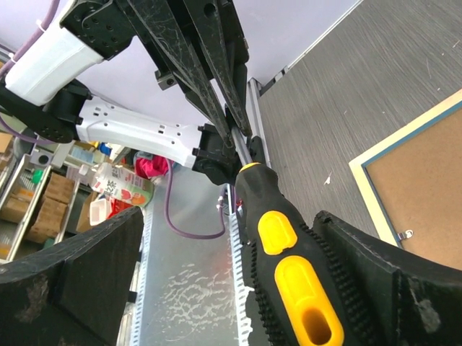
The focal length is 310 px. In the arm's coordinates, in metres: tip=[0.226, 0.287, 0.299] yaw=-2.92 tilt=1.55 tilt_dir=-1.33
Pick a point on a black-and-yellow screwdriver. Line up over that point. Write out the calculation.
Black-and-yellow screwdriver: at (314, 311)
Where the gripper would land: (435, 317)
Gap right in the image ≈ 0.050 m (as if seen from straight overhead; perspective puts the point's pixel left of the landing spot)
Gap up in the image ≈ -0.057 m
Image right, in the arm's axes = (cos(yaw), sin(yaw)) = (cos(-2.92), sin(-2.92)) = (-0.976, -0.220)
Image up, in the arm's axes = (-sin(yaw), cos(yaw)) = (0.220, -0.976)
Move = gap right × image right + gap up × image up = 0.050 × (-0.976, -0.220) + (-0.057) × (0.220, -0.976) = (-0.061, 0.045) m
New position = tip + move = (0.226, 0.287) + (-0.061, 0.045) = (0.165, 0.332) m
Length of the move = √((-0.061)² + 0.045²) = 0.076 m
Lined up before the move (within 0.02 m)? 0.076 ≥ 0.02, so no
